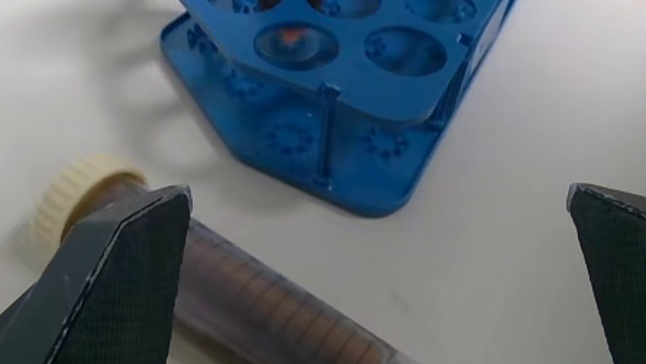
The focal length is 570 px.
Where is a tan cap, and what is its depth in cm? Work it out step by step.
Location: (73, 186)
Edges: (30, 231), (124, 161)
Apparent span = √((124 - 30)² + (231 - 161)²) = 117 px
Actual span ≈ 3.3 cm
Distance = focal length × actual span / apparent span = 570 × 3.3 / 117 = 16.1 cm
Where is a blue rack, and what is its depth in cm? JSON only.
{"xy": [330, 73], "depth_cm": 18.5}
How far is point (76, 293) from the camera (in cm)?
6.3
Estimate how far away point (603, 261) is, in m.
0.091
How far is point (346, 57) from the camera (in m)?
0.191
